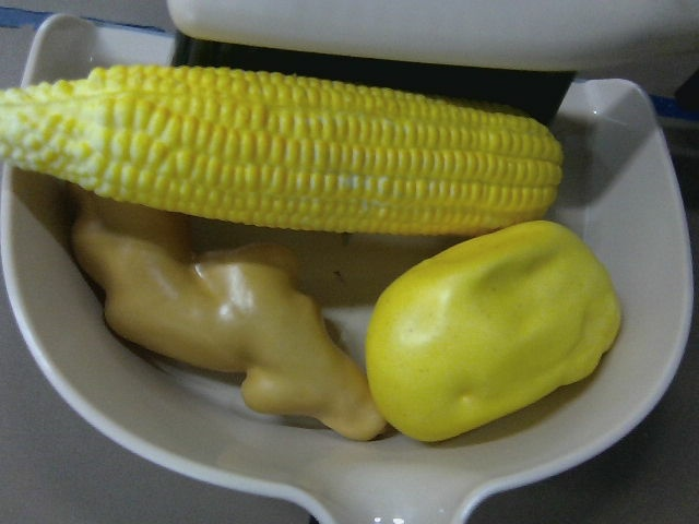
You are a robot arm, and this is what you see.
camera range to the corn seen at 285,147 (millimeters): 144
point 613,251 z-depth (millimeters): 202
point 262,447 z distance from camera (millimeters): 155
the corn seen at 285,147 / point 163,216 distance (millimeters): 48
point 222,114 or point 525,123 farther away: point 525,123
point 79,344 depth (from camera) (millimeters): 148
